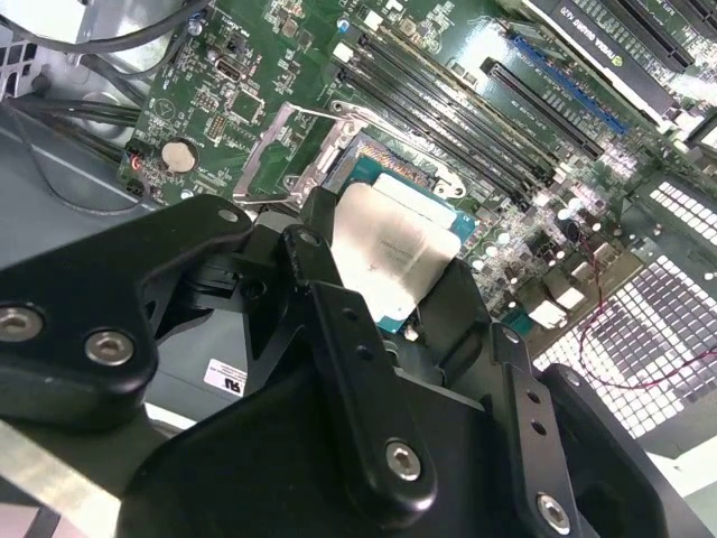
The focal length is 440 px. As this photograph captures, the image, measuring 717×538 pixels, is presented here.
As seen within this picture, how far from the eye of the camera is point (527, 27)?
0.20 m

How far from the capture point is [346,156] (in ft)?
0.90

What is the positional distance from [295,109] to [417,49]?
7.7cm

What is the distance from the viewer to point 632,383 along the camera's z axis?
0.25m

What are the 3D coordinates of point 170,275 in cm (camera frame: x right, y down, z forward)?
(-3.6, 0.2, 8.5)

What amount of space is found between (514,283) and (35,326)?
0.31 m

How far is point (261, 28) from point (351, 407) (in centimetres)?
23.7

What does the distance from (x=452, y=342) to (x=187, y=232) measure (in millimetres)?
79

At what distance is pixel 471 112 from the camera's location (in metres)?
0.26

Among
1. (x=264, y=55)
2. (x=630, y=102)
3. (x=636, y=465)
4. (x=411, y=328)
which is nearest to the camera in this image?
(x=636, y=465)

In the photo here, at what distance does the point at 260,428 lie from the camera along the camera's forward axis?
0.07 metres

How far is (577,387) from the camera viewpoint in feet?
0.35

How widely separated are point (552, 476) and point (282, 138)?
0.24 meters

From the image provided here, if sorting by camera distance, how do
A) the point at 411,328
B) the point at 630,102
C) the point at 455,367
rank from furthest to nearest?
the point at 411,328 → the point at 630,102 → the point at 455,367

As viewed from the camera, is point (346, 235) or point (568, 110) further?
point (568, 110)

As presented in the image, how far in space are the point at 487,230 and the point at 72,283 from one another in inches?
10.85

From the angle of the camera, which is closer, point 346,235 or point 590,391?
point 590,391

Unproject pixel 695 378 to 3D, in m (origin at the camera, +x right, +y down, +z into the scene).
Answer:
(0.172, 0.057, 0.223)

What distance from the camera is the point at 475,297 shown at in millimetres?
132

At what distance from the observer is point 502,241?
0.999ft

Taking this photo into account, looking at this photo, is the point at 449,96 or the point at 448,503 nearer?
the point at 448,503

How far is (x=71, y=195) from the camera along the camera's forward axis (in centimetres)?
25.7

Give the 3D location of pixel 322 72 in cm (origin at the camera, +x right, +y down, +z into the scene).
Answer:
(-2.0, -11.1, 25.3)
